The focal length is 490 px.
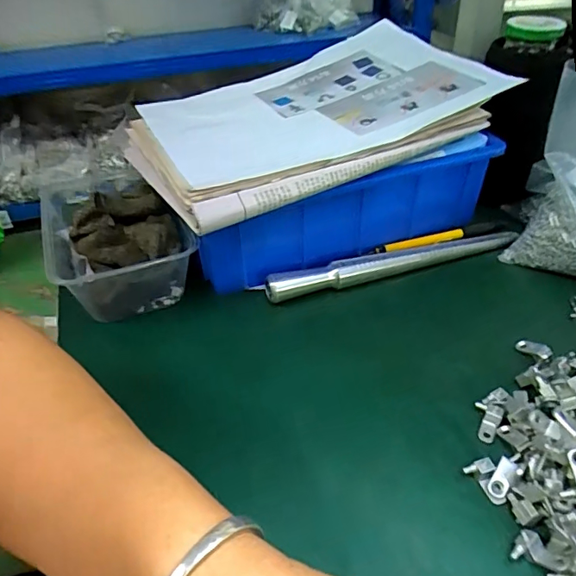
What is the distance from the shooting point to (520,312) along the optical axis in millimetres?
392

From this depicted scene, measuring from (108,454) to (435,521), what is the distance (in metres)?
0.177

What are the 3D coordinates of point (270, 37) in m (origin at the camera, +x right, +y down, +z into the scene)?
(-0.066, -0.930, 1.801)

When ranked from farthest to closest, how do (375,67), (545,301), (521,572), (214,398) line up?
(375,67) → (545,301) → (214,398) → (521,572)

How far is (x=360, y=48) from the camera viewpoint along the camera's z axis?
0.508 m

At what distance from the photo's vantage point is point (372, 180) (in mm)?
388

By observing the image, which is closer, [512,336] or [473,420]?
[473,420]

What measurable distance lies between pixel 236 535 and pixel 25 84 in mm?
2430

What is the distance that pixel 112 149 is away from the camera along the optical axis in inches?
88.12

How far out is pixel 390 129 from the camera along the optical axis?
15.65 inches

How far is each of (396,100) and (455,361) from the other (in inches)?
9.20

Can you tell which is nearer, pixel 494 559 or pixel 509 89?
pixel 494 559

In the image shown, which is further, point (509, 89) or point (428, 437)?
point (509, 89)

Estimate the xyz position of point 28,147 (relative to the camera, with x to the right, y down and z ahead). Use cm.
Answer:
(-122.0, -66.1, 227.6)

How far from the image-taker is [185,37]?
7.167ft

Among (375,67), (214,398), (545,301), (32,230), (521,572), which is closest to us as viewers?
(521,572)

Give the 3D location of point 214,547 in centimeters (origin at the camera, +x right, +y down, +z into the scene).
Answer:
(-2.4, 8.4, 15.7)

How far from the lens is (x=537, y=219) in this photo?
418mm

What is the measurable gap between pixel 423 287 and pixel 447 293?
0.021 meters

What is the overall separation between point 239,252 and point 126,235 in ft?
0.325

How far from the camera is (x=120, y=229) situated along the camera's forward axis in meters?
0.408

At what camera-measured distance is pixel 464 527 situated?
0.856ft

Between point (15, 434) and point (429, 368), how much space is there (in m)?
0.255
